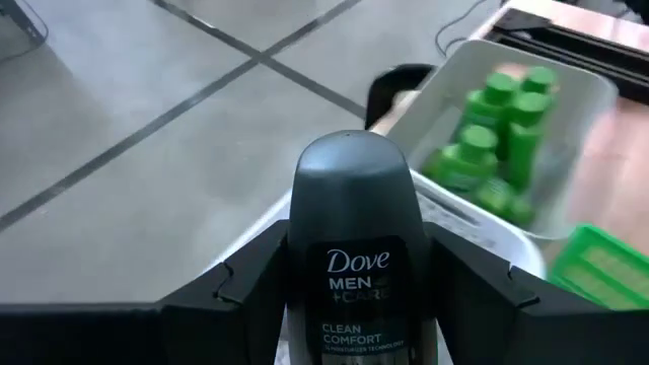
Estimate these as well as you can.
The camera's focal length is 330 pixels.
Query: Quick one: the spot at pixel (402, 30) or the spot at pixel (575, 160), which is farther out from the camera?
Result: the spot at pixel (402, 30)
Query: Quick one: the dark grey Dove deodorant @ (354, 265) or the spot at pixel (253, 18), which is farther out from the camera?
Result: the spot at pixel (253, 18)
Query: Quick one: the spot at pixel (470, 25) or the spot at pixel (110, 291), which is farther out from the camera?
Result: the spot at pixel (470, 25)
